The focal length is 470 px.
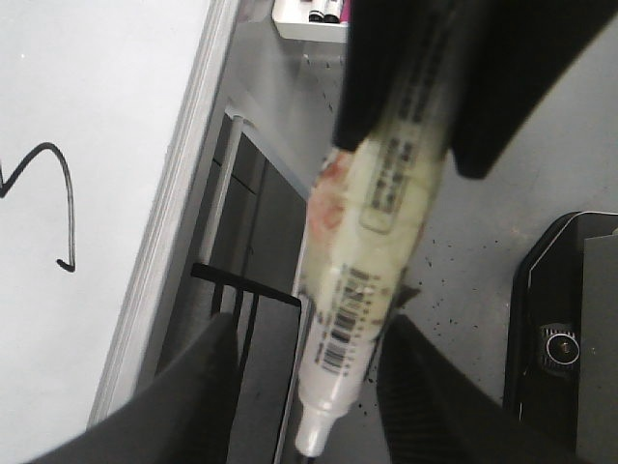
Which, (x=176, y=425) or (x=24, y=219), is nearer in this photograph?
(x=176, y=425)

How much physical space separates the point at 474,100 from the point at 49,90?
23.8cm

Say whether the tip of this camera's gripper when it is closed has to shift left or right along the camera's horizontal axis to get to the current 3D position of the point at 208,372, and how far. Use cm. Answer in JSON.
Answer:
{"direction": "left", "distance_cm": 1.7}

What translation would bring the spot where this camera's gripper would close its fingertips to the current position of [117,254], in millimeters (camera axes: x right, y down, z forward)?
(-106, -10, 149)

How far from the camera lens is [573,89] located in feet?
3.525

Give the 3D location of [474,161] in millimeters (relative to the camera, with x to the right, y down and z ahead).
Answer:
(27, -8, 78)

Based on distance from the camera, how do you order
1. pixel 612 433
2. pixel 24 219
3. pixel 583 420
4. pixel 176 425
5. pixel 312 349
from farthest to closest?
pixel 583 420 > pixel 612 433 > pixel 24 219 > pixel 312 349 > pixel 176 425

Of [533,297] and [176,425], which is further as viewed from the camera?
[533,297]

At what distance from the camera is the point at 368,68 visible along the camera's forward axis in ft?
0.226

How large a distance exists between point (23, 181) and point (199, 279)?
0.173 m

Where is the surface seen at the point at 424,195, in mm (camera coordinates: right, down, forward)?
(20, -3, 82)

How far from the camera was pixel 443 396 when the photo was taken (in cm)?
7.9

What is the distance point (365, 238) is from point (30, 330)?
0.217 metres

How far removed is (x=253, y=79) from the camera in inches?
17.13

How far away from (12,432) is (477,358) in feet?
2.924

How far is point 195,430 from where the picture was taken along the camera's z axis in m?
0.075

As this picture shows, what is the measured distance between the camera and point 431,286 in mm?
1023

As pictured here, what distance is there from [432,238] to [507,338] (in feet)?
0.821

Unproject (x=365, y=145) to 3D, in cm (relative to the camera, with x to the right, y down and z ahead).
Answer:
(1.0, -1.1, 8.1)

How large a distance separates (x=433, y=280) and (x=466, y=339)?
0.442ft

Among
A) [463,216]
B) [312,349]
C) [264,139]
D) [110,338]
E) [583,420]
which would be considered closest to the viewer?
[312,349]

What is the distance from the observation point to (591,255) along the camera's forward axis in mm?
779

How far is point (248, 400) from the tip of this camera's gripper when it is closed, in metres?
0.411

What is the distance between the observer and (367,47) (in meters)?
0.067

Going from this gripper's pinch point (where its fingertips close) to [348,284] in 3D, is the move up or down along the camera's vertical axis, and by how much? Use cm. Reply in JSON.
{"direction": "up", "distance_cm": 2.0}

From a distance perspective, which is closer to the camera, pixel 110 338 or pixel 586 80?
pixel 110 338

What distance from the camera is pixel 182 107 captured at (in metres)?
0.293
